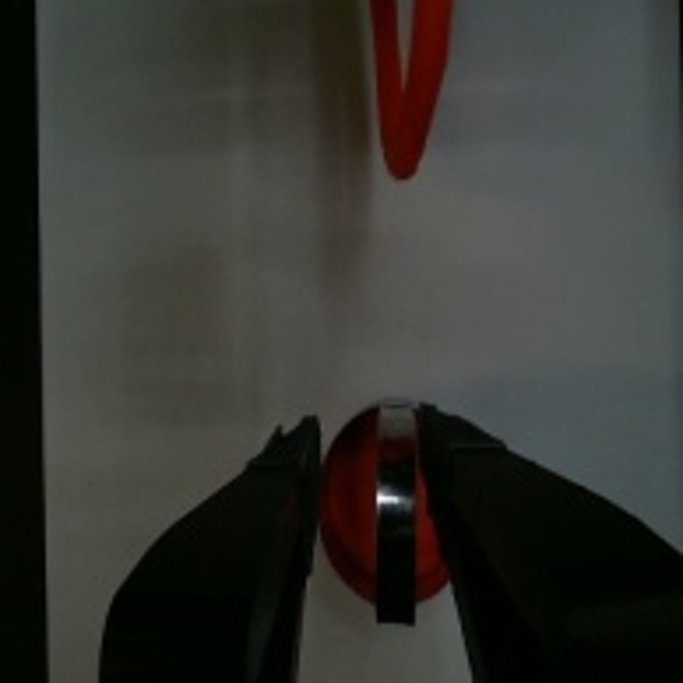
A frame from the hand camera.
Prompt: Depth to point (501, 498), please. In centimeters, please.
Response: 9.3

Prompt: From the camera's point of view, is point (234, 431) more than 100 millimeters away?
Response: Yes

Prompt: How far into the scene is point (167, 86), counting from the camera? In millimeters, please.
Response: 231

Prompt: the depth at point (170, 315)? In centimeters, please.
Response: 22.7

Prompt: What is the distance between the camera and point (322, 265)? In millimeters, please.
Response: 221

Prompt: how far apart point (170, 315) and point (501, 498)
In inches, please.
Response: 6.6

